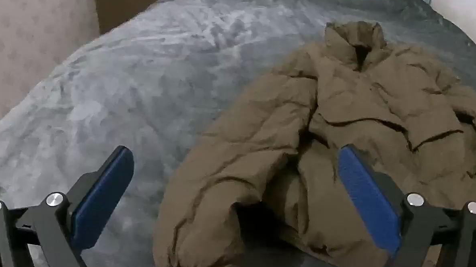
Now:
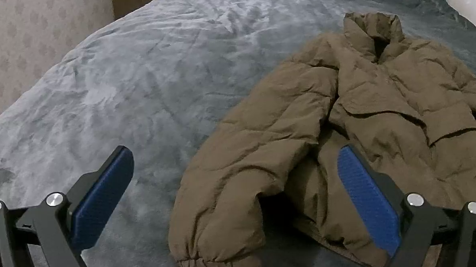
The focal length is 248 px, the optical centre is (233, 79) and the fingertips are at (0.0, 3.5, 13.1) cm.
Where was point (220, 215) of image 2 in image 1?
[199, 226]
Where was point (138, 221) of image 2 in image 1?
[123, 233]
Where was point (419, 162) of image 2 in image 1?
[400, 168]
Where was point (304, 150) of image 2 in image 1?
[283, 160]
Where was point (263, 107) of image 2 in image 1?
[243, 118]
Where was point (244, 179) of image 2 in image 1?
[221, 190]
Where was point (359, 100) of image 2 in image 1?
[338, 109]
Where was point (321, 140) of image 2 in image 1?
[301, 150]
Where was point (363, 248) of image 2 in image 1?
[347, 254]
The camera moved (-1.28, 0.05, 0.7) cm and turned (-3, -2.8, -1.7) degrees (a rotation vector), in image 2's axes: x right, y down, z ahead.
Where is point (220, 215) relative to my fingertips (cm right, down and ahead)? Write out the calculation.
Same point in image 1: (199, 226)
Lens distortion: too large to triangulate
Estimated depth ~ 19.1 cm
Right of the camera ~ -1.1 cm
Down from the camera ~ 11.8 cm
Offset = (right, down, depth) - fingertips = (-1.1, 11.8, 19.1) - (0.0, 3.5, 13.1) = (-1.1, 8.3, 6.0) cm
Between the fingers? no
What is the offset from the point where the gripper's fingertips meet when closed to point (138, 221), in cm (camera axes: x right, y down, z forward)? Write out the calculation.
Same point in image 1: (123, 233)
Lens distortion: too large to triangulate
Estimated depth ~ 25.2 cm
Right of the camera ~ -11.8 cm
Down from the camera ~ 17.5 cm
Offset = (right, down, depth) - fingertips = (-11.8, 17.5, 25.2) - (0.0, 3.5, 13.1) = (-11.8, 14.0, 12.1) cm
Between the fingers? no
